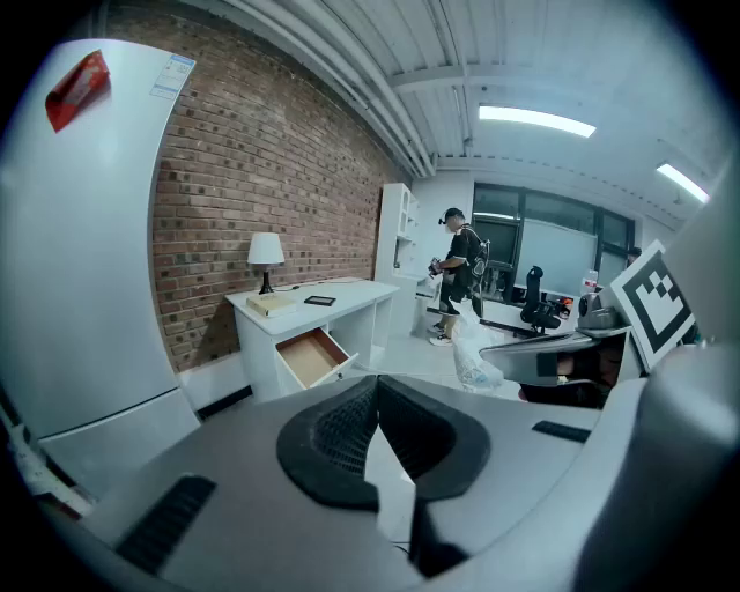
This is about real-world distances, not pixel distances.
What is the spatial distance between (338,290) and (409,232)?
172.0 cm

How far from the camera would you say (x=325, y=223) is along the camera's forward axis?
1440 millimetres

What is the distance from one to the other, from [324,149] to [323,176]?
0.772 feet

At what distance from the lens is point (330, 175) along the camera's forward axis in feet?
4.333

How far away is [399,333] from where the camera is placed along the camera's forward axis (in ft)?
7.155

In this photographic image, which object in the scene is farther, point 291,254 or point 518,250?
point 518,250

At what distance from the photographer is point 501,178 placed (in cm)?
234.4

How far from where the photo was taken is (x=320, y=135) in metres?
1.095

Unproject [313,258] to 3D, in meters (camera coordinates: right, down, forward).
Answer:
(-0.494, -0.313, 1.420)

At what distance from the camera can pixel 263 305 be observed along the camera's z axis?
66.8 centimetres

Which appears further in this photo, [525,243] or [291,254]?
[525,243]

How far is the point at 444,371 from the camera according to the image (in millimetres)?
1524

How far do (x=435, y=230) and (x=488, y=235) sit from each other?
3.493ft

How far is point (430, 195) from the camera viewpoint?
2.902 m

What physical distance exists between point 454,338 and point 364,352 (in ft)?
4.527

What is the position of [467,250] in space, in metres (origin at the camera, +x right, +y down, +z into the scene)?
(0.932, -0.442, 1.562)

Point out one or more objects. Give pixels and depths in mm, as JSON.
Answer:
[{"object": "bag", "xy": [473, 362], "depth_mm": 140}]

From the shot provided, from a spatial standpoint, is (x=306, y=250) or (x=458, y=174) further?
(x=458, y=174)
